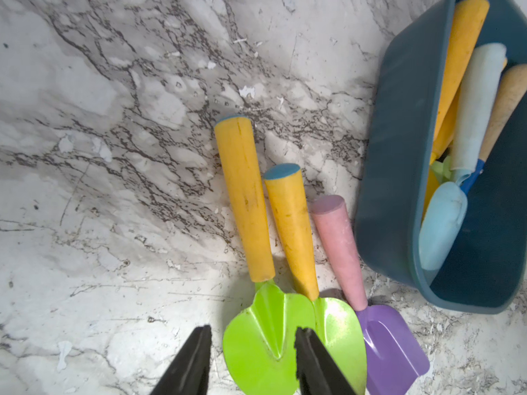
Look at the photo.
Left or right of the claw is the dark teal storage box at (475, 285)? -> right
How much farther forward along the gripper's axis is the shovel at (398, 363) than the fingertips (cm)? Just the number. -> 6.8
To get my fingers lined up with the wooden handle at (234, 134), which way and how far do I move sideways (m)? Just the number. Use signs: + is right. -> -0.011
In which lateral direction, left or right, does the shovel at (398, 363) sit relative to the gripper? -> right
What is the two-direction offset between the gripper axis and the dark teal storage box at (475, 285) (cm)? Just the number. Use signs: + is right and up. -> (21.7, -7.4)
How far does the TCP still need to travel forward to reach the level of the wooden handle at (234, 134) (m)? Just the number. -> 0.086
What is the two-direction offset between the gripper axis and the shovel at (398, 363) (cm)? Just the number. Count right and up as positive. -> (13.7, -13.0)
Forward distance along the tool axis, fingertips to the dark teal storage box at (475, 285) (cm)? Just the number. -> 10.4
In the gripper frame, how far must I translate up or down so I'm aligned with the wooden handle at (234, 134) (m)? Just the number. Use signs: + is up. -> 0.062
